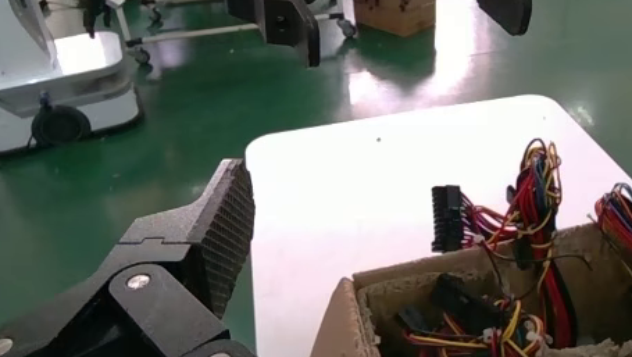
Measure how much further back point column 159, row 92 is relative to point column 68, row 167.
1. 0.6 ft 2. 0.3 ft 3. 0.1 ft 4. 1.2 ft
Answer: 4
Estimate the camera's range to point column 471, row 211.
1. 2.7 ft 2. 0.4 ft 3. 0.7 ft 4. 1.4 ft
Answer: 4
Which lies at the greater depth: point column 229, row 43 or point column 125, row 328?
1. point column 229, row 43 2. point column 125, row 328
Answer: 1
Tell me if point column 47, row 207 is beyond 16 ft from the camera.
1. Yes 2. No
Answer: 2
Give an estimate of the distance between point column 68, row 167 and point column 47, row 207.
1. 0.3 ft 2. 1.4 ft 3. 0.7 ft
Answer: 3
